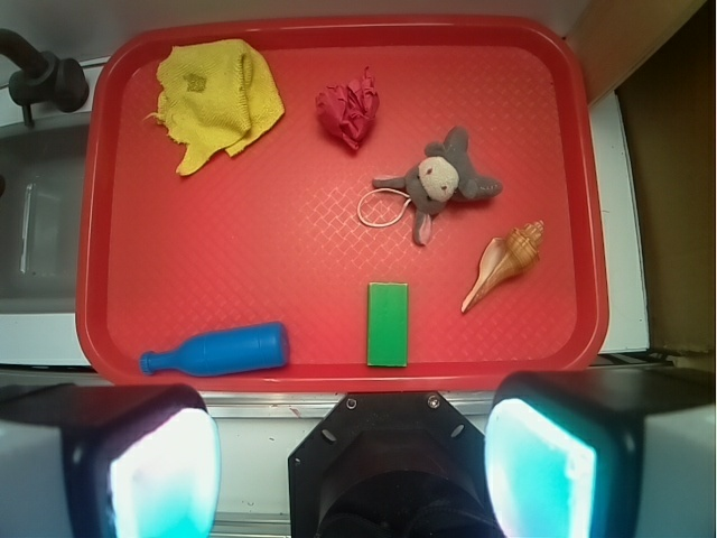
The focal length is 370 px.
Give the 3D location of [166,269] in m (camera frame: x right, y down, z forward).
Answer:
(-0.143, -0.004, 0.300)

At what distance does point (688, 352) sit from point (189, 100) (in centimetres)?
44.6

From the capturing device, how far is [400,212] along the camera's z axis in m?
0.296

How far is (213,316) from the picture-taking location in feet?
0.966

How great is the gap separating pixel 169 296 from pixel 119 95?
0.611 ft

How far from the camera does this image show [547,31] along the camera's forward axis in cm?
29.9

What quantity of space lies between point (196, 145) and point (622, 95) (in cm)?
37.7

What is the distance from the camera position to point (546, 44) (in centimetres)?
30.0

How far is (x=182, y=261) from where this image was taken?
0.983 feet

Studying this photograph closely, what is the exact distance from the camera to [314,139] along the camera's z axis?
30.6 cm

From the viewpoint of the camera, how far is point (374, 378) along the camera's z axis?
0.275 metres

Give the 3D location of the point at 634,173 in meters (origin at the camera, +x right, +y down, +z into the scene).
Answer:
(0.257, -0.089, 0.303)

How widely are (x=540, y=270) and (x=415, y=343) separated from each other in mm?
117

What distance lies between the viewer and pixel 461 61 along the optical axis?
310mm

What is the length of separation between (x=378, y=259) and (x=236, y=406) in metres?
0.162

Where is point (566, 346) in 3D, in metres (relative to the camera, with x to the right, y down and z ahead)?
(0.179, 0.058, 0.286)

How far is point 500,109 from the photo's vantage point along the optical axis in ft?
1.001

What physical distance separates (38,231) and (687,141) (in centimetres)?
54.0
